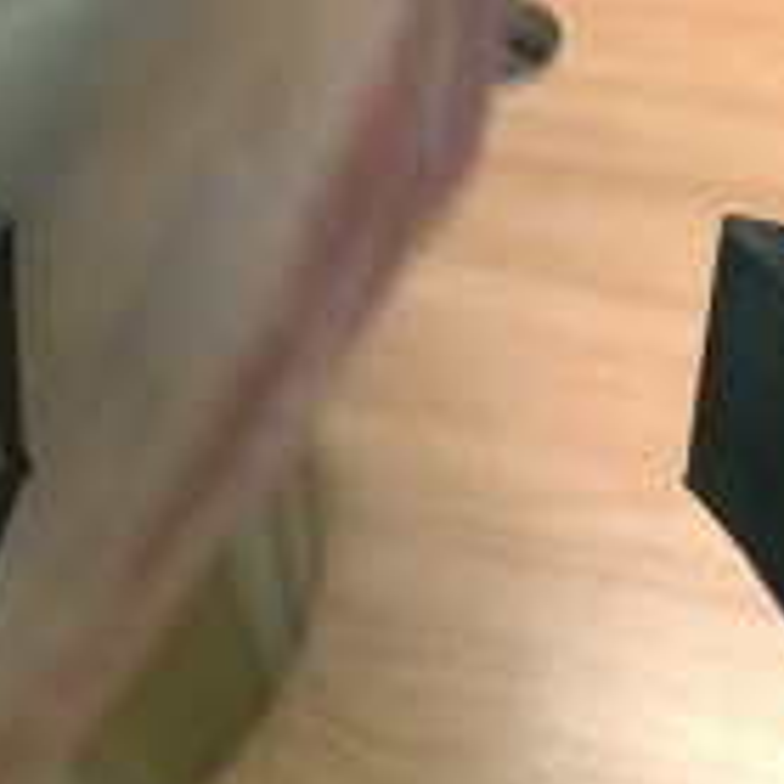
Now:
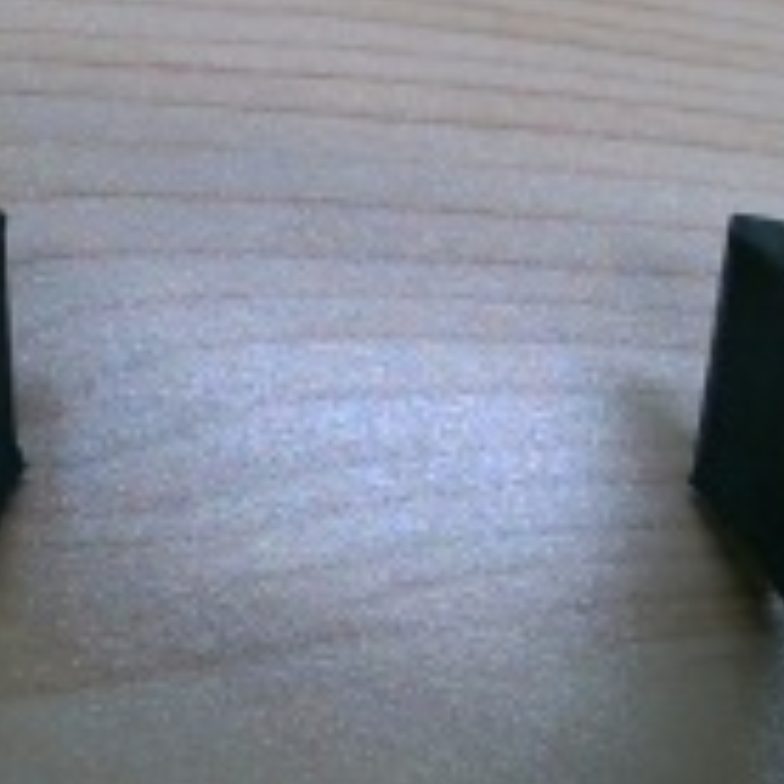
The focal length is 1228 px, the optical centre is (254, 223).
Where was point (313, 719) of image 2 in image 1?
out of view
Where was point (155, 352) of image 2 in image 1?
out of view
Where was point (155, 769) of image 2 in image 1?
out of view
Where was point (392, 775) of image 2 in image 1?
out of view
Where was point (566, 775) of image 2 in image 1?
out of view
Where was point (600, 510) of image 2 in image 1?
out of view
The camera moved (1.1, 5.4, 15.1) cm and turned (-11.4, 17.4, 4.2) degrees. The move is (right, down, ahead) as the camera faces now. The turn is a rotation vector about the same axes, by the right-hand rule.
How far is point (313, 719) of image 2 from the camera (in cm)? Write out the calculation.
Match in image 1: out of view, so can't triangulate
Depth by eye ≈ 9.7 cm
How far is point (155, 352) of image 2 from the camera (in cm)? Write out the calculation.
Match in image 1: out of view, so can't triangulate
Depth by eye ≈ 11.2 cm
